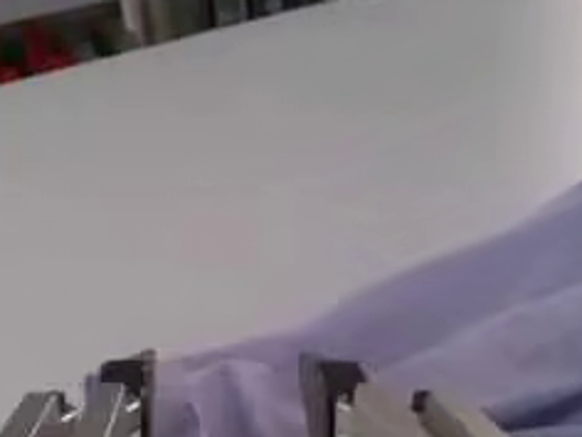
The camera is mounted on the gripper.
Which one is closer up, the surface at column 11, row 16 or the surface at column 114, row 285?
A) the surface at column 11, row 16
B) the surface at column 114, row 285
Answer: B
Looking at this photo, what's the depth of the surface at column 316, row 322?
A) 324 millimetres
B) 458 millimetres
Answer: A
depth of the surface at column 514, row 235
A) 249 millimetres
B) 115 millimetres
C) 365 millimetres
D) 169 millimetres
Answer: C
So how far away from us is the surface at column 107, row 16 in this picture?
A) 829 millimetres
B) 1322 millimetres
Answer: B
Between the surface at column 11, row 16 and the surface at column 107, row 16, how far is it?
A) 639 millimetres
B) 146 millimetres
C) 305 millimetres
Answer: C
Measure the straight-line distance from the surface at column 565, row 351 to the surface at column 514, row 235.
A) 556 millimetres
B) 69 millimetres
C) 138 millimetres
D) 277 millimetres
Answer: B
